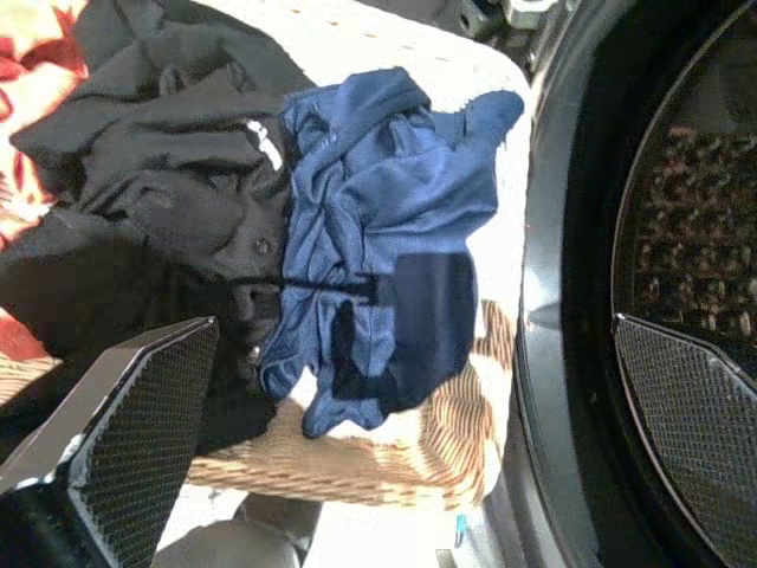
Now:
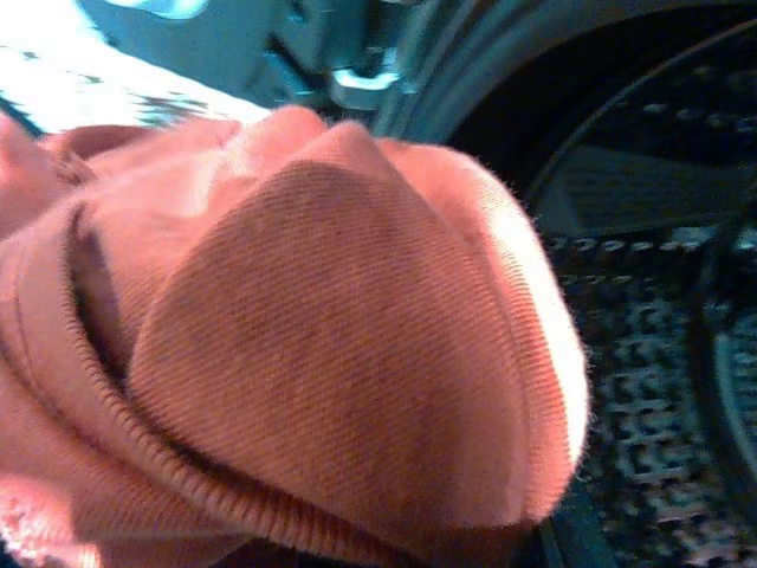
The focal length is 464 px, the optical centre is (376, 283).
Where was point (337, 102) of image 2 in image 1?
[510, 22]
